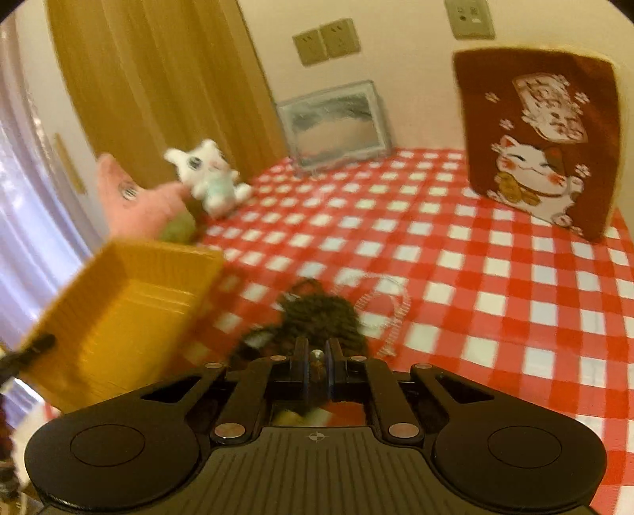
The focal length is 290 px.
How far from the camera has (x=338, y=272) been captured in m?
0.35

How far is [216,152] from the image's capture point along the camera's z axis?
564 millimetres

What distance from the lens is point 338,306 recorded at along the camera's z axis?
29.4 centimetres

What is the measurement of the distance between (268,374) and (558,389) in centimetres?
22.3

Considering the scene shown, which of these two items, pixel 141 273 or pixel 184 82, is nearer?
pixel 141 273

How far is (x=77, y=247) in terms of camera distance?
1.01 m

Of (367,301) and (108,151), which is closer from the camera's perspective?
(367,301)

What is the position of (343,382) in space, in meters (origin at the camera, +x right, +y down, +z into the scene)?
(0.008, 0.034, 0.087)

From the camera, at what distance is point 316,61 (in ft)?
1.91

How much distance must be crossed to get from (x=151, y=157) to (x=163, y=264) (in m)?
0.30

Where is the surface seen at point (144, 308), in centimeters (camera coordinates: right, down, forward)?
(-24.3, 4.9, 36.5)

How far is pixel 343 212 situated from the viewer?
0.46 metres

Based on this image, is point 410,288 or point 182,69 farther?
point 182,69

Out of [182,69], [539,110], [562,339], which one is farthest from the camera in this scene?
[182,69]

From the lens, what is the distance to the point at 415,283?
298 mm

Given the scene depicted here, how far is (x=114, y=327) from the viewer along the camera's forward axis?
1.114ft

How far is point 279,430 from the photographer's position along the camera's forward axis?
0.188 ft

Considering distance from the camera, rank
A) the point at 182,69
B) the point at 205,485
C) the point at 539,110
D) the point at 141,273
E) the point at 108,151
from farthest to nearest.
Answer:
the point at 182,69
the point at 108,151
the point at 141,273
the point at 539,110
the point at 205,485

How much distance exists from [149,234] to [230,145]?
0.35 m

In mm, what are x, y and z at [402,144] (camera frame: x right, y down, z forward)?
(198, -298, 618)

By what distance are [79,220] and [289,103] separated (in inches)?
42.38

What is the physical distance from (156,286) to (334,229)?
0.909 feet

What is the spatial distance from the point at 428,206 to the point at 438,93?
11.73 inches
